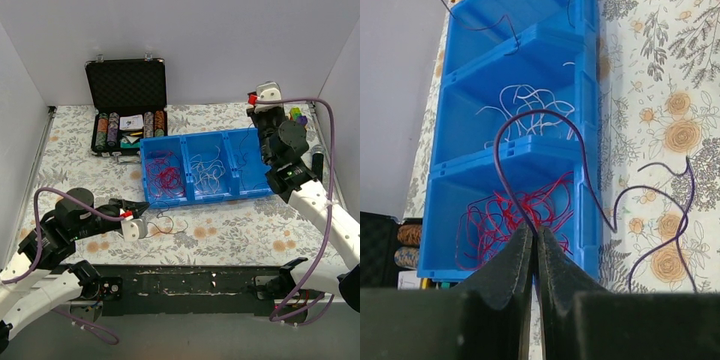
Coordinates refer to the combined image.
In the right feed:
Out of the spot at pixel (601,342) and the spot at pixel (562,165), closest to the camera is the spot at pixel (601,342).
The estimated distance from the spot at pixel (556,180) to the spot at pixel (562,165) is 62 mm.
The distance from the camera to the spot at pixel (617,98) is 459 mm.
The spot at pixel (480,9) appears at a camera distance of 577 mm.
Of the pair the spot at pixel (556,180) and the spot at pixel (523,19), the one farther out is the spot at pixel (523,19).
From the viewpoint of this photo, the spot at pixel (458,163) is 459 mm away.
